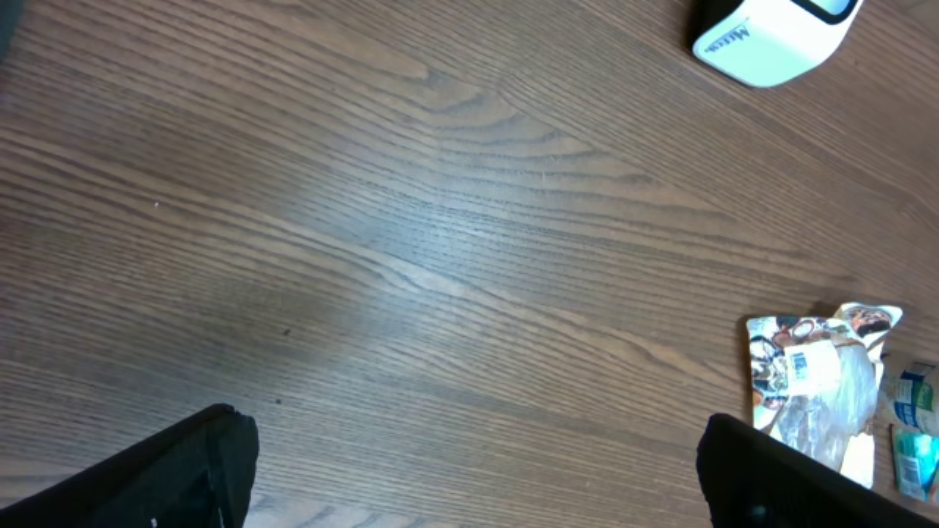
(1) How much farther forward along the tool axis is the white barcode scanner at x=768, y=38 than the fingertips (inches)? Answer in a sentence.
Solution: Projected onto the approach axis, the distance from the fingertips to the white barcode scanner at x=768, y=38 comes to 11.7 inches.
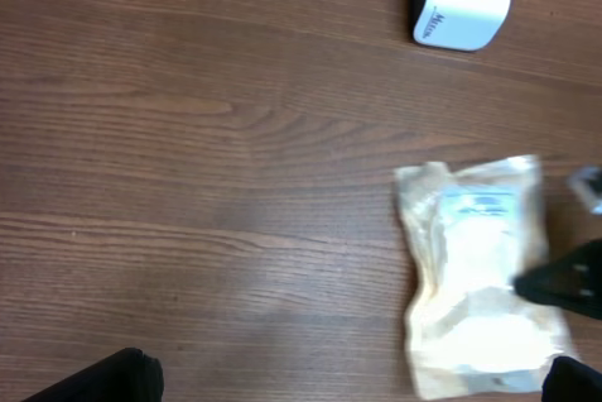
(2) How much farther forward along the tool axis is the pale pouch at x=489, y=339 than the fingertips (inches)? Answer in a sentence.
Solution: Projected onto the approach axis, the distance from the fingertips to the pale pouch at x=489, y=339 comes to 9.2 inches.
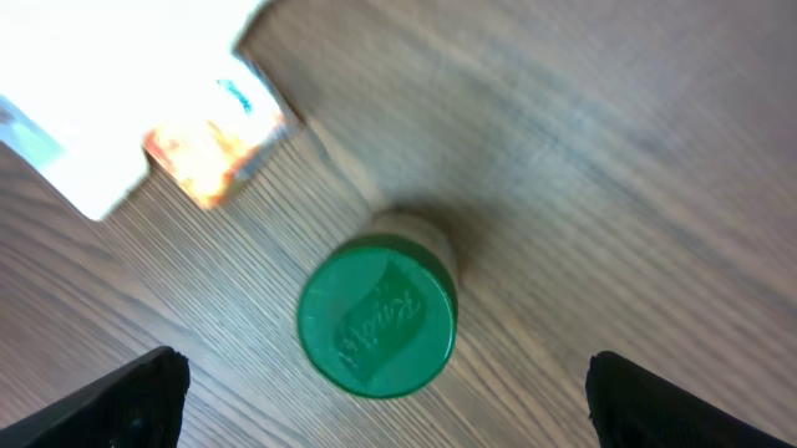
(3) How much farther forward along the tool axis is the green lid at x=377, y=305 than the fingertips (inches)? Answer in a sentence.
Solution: Projected onto the approach axis, the distance from the fingertips to the green lid at x=377, y=305 comes to 2.3 inches.
